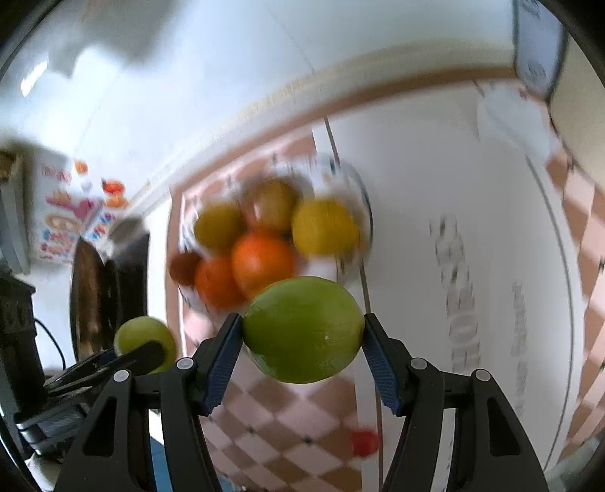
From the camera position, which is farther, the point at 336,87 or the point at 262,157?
the point at 262,157

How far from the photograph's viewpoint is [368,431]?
174 mm

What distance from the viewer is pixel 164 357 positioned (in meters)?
0.136

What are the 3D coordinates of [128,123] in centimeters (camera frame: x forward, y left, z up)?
(24.1, 26.5, 20.4)

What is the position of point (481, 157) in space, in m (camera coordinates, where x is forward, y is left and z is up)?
(0.177, -0.193, 0.107)

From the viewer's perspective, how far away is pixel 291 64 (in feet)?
0.733

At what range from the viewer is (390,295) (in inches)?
8.11

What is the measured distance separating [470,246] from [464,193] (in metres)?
0.054

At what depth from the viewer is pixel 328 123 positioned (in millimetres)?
273

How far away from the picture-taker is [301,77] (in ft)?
0.808

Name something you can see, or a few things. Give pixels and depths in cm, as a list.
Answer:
- bowl (356,189): 21.2 cm

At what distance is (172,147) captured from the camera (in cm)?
32.6

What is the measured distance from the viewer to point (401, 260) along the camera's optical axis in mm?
207

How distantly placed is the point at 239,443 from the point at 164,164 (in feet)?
1.599

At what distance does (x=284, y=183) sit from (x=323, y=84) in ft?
0.556

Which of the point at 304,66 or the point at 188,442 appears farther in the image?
the point at 304,66

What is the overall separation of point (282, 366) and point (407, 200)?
0.641 ft

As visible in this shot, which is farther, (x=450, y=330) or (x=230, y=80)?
(x=230, y=80)
